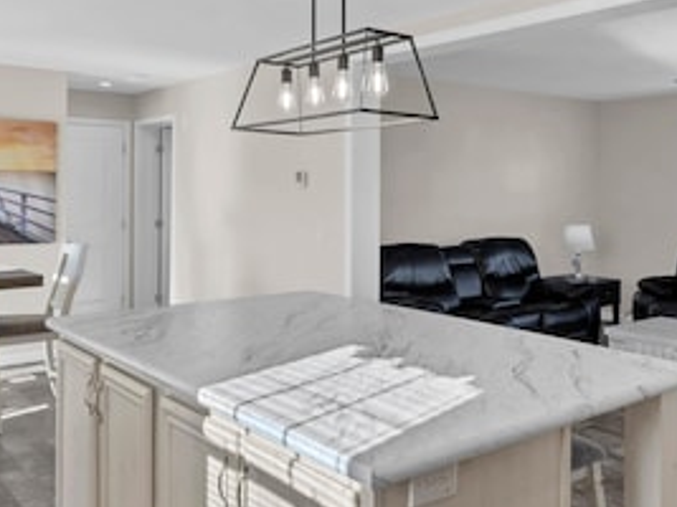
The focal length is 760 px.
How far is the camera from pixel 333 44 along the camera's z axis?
257 cm

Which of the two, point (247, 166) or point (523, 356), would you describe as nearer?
point (523, 356)

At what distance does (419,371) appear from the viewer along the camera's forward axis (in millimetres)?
2114

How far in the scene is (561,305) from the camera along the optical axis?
20.9 feet

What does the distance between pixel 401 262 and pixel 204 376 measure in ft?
13.9

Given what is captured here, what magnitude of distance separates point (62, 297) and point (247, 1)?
2.29 metres

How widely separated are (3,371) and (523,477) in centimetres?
537

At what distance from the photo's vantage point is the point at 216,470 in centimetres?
202

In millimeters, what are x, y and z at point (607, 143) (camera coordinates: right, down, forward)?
(3035, -1240, 8083)

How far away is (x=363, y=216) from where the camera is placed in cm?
523

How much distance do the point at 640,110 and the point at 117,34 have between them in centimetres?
531

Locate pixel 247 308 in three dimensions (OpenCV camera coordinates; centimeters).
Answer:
(-36, 22, 331)

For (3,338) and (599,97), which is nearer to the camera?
(3,338)

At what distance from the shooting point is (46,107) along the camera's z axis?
669 centimetres

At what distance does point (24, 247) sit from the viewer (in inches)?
263

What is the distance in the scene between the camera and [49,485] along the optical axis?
3938mm

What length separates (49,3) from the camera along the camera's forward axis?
14.1 feet

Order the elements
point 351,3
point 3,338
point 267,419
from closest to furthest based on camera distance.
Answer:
point 267,419, point 351,3, point 3,338

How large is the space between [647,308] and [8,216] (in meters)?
5.40

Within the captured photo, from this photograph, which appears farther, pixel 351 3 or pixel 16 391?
pixel 16 391

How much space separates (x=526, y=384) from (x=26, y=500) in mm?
2706

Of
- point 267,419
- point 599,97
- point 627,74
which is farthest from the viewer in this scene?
point 599,97

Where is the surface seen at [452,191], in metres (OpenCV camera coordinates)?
(1.13, -0.61, 7.21)
